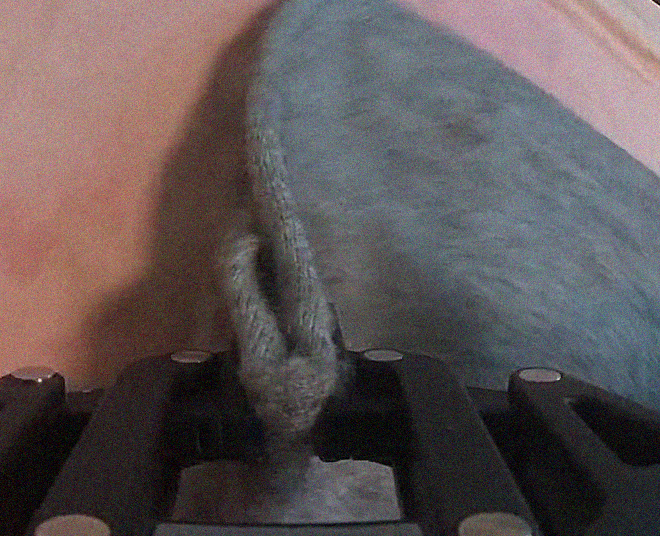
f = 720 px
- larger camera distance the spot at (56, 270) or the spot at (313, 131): The spot at (313, 131)
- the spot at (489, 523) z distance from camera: 66mm
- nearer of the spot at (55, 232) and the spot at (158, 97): The spot at (55, 232)
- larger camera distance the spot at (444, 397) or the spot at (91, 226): The spot at (91, 226)
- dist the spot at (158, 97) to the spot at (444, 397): 164mm
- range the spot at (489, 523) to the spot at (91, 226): 146mm
